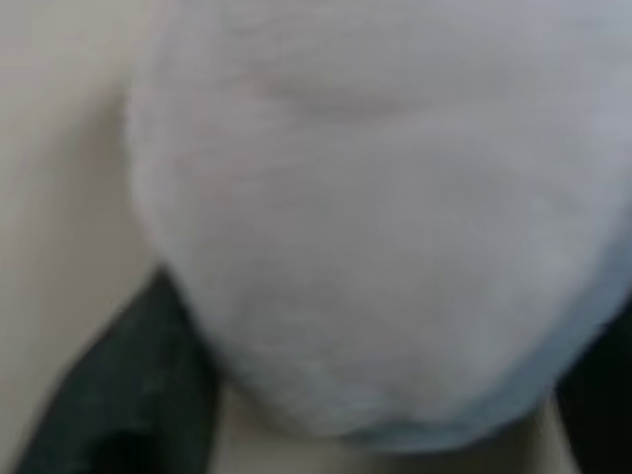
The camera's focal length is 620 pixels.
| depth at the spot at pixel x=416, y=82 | 6 cm. |
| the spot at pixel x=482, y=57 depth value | 6 cm. |
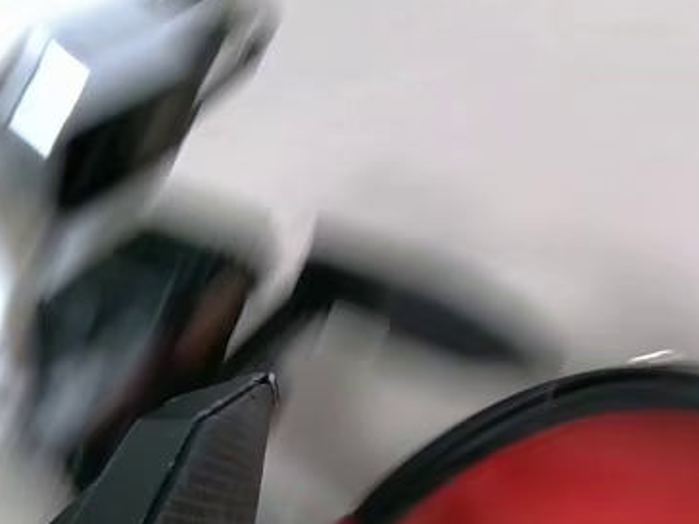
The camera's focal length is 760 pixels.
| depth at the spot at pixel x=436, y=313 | 19 cm. |
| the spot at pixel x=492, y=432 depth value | 21 cm. |
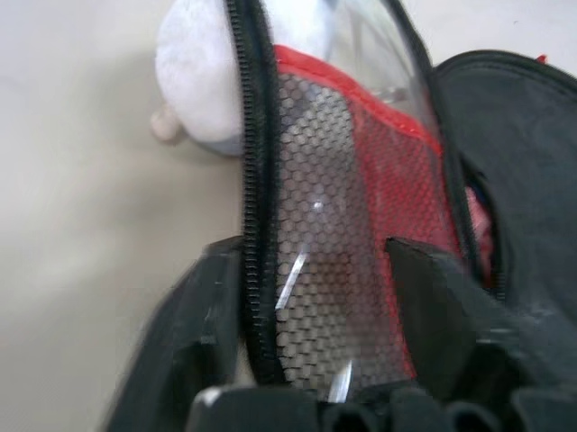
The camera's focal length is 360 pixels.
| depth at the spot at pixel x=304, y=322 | 10 cm. |
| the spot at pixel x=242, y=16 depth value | 10 cm. |
